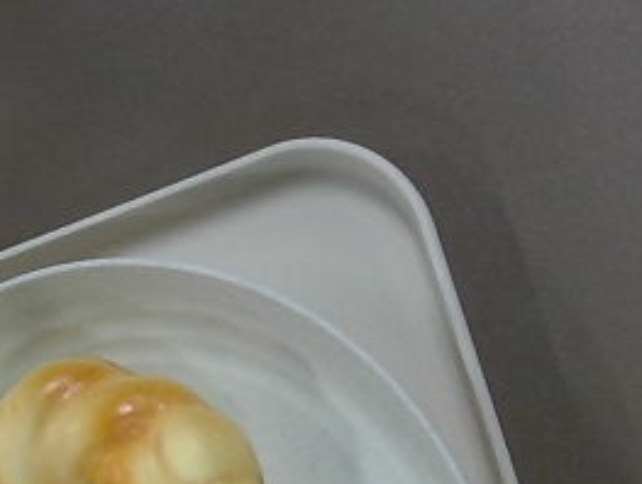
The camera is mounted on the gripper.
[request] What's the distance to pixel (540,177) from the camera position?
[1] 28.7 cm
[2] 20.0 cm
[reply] 1
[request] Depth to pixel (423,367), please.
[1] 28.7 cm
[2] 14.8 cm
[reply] 1
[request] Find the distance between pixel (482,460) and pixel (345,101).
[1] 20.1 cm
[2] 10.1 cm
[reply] 2
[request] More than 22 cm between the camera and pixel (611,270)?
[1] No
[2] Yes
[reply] 2
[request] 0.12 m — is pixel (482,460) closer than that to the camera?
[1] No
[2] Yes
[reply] 1
